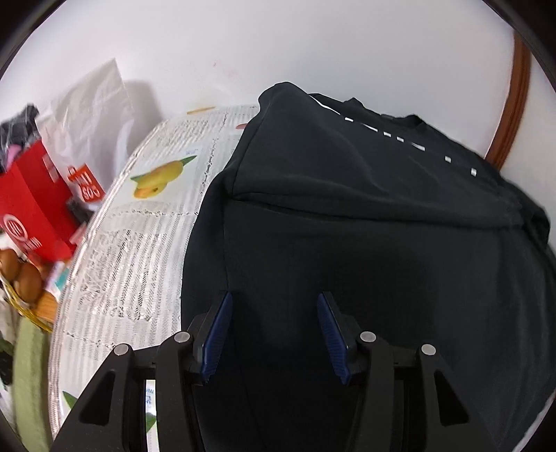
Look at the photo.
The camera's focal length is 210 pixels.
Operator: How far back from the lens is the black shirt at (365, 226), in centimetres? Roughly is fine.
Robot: 17 centimetres
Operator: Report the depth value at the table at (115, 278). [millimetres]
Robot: 131 millimetres
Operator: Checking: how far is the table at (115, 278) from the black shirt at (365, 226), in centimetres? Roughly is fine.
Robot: 21 centimetres
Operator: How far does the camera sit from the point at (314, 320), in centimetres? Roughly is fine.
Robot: 12 centimetres
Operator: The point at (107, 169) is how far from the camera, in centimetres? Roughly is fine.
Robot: 30 centimetres
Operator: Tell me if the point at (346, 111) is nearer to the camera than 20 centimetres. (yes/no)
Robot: no
